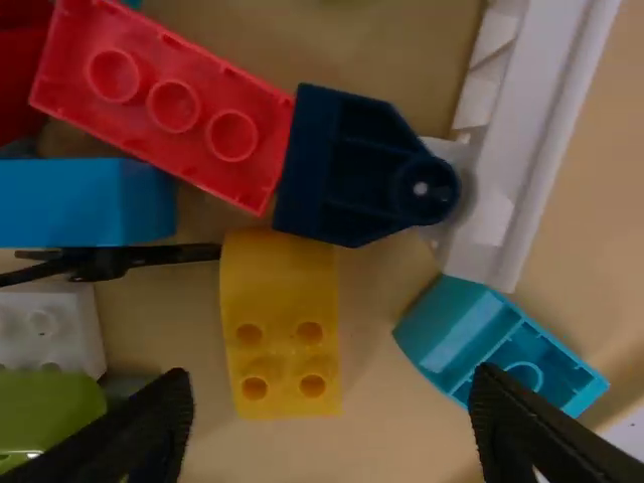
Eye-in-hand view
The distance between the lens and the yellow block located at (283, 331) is 10.7 cm.
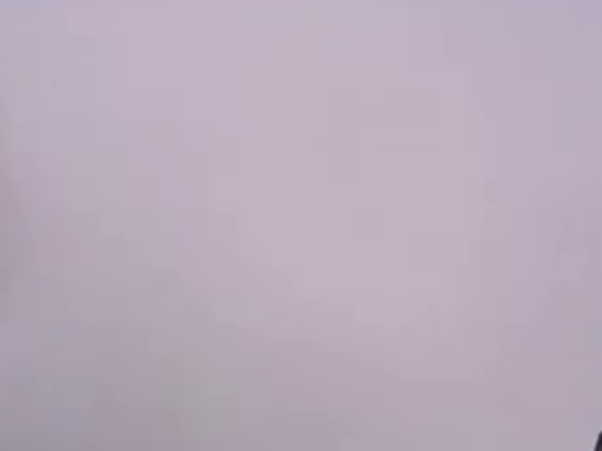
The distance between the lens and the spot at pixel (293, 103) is 26.7 cm.
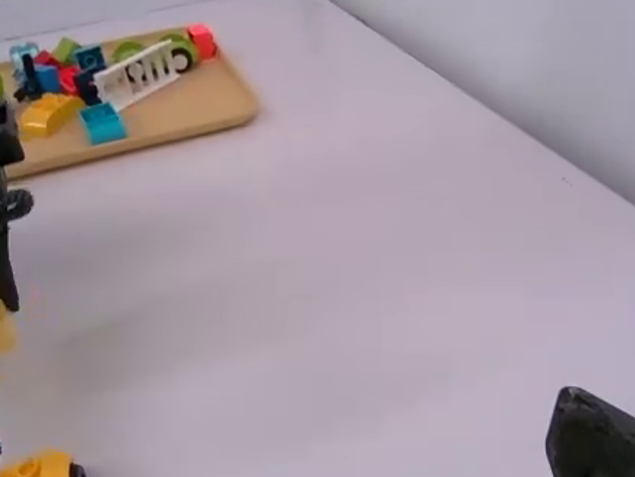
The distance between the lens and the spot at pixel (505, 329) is 34.2 cm.
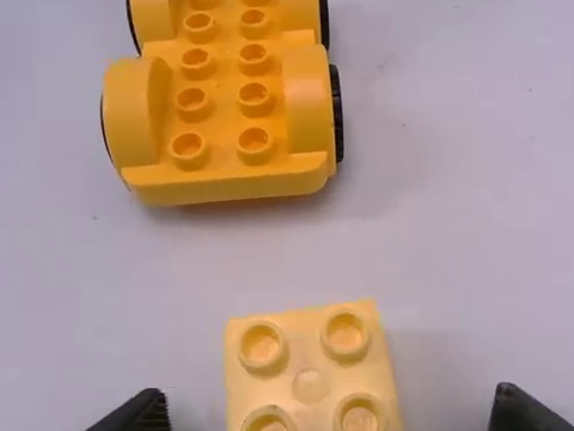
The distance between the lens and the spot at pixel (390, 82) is 16.0 cm.
